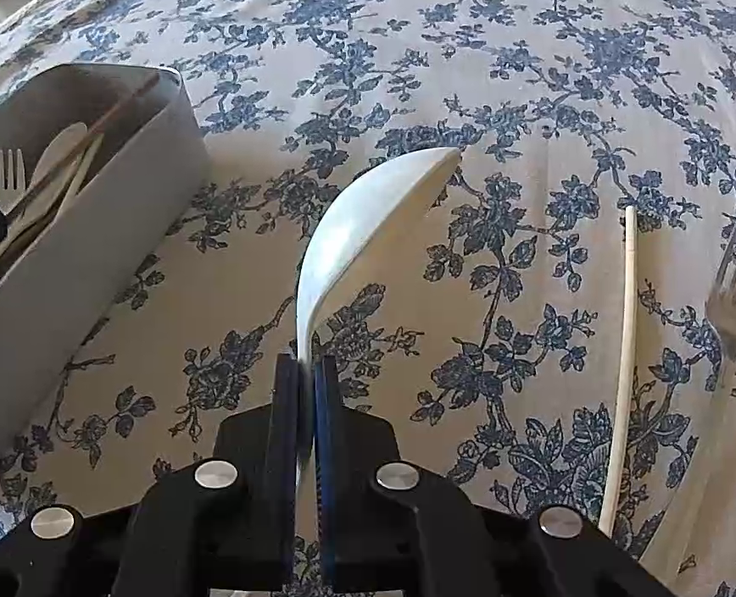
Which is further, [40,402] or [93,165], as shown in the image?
[93,165]

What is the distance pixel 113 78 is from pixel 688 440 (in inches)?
12.51

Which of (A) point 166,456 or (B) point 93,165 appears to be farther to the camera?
(B) point 93,165

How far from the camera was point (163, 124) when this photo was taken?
201 millimetres

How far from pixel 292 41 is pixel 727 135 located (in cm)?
29.9

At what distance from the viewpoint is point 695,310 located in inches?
7.53

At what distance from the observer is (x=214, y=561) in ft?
0.221

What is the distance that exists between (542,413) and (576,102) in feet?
0.636

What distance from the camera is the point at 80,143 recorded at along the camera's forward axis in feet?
0.795

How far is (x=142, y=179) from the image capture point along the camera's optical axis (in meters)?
0.201

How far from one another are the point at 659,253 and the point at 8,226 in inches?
12.56

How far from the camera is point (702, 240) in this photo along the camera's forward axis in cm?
21.2

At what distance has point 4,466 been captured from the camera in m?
0.163

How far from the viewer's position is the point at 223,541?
0.070m

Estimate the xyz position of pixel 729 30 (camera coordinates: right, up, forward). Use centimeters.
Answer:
(34.1, 22.7, 34.4)

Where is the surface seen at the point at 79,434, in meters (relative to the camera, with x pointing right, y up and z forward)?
(-0.108, -0.055, 0.173)

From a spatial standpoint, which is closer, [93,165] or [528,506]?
[528,506]

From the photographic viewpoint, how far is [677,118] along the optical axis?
0.266m

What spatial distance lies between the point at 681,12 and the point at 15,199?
1.759 ft

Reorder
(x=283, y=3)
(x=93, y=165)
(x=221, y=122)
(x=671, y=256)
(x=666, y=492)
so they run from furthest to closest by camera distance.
1. (x=283, y=3)
2. (x=221, y=122)
3. (x=93, y=165)
4. (x=671, y=256)
5. (x=666, y=492)

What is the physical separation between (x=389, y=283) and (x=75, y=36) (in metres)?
0.406

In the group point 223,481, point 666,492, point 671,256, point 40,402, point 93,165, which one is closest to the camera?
point 223,481

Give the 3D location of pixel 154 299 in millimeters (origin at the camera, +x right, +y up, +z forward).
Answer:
(-90, -2, 209)
